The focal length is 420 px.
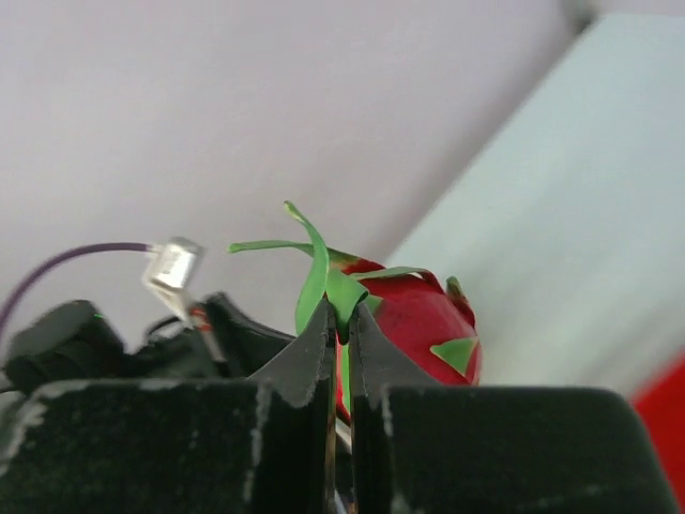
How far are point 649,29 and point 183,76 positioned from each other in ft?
2.261

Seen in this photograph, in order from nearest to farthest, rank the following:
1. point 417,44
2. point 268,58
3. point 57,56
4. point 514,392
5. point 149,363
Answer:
point 514,392
point 149,363
point 57,56
point 268,58
point 417,44

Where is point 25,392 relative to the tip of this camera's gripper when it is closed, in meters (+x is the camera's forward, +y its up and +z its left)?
(0.156, -0.083, 0.231)

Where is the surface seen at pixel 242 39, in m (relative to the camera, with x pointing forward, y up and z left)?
(0.552, 0.283, 0.133)

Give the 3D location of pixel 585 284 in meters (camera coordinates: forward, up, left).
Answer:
(0.538, -0.037, -0.312)

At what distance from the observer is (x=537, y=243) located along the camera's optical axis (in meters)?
0.603

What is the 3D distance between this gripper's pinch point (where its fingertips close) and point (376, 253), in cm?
68.5

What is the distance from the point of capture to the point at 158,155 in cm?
57.8

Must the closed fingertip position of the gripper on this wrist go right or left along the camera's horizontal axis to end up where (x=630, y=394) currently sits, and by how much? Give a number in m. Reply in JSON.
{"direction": "right", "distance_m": 0.318}

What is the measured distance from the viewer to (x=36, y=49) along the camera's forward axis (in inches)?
18.34

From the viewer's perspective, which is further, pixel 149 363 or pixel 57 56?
pixel 57 56

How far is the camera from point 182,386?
3.6cm

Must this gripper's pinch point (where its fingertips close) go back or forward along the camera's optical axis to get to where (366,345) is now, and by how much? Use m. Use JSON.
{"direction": "back", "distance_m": 0.048}

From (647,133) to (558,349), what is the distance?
0.324 m

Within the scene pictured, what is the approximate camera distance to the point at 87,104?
51.1cm

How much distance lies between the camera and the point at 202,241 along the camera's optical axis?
66.8cm

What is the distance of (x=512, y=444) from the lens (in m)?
0.032

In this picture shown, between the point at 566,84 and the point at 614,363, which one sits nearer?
the point at 614,363

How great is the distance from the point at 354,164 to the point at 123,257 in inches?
15.34

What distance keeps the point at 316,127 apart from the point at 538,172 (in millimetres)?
352

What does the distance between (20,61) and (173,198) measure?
8.90 inches

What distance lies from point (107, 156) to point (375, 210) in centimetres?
43.4

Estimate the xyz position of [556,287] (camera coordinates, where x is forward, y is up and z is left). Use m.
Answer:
(0.560, -0.043, -0.284)

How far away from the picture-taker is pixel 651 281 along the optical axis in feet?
1.618

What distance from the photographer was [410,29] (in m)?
0.639

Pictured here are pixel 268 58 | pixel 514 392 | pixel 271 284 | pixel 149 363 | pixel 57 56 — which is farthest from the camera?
pixel 271 284

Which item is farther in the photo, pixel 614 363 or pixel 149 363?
pixel 614 363
